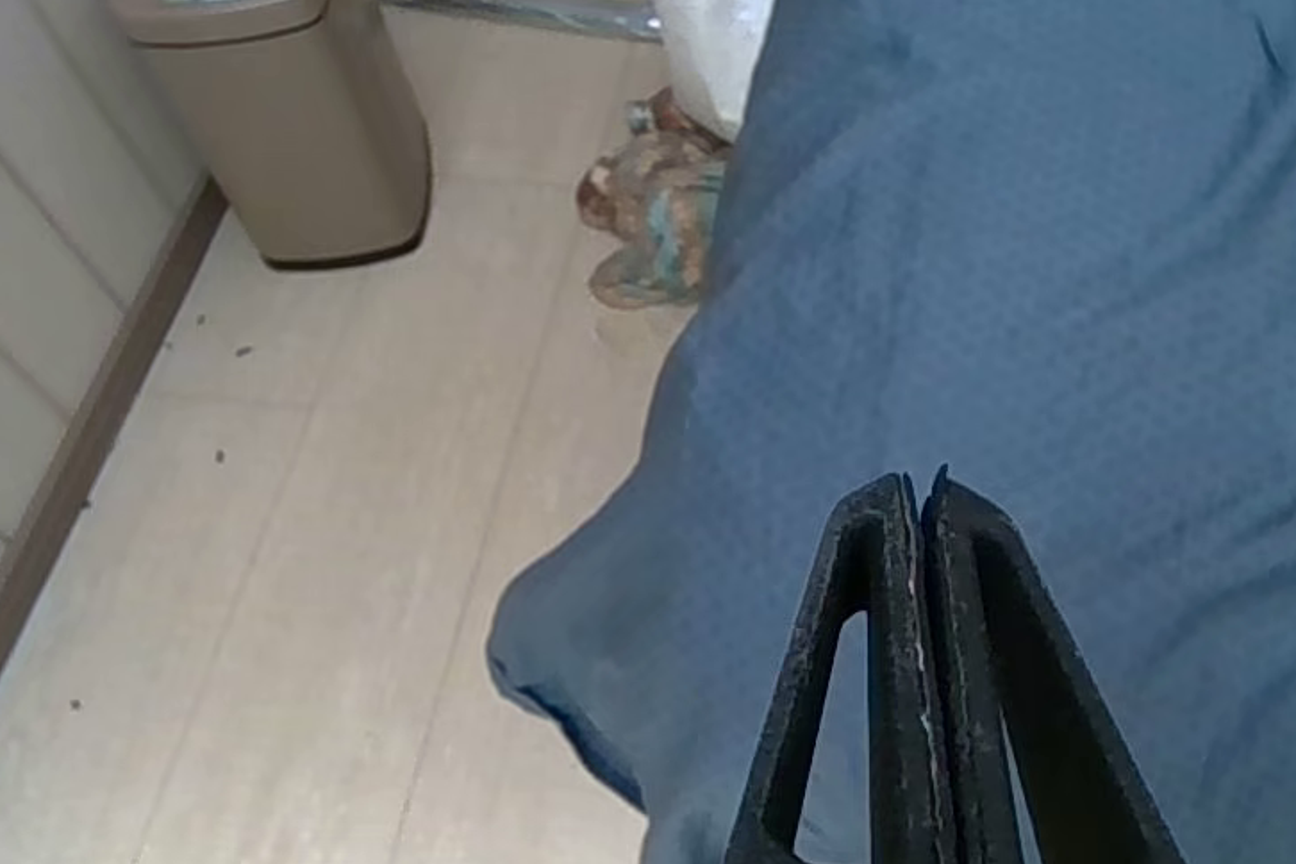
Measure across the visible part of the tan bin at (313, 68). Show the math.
Physical size ≈ 22.0 cm
Endpoints: (180, 117), (390, 41)
Size in the image = sqrt((390 - 180)^2 + (117 - 41)^2) = 223 px
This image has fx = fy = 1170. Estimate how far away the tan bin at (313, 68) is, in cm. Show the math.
Distance from the camera = focal length * physical size / size in the image = 1170 * 22.0 / 223 = 115.4 cm
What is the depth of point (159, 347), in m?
1.324
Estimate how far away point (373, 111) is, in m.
1.197
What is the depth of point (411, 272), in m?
1.353
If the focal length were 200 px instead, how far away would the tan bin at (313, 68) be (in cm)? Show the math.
Distance from the camera = focal length * physical size / size in the image = 200 * 22.0 / 223 = 19.7 cm
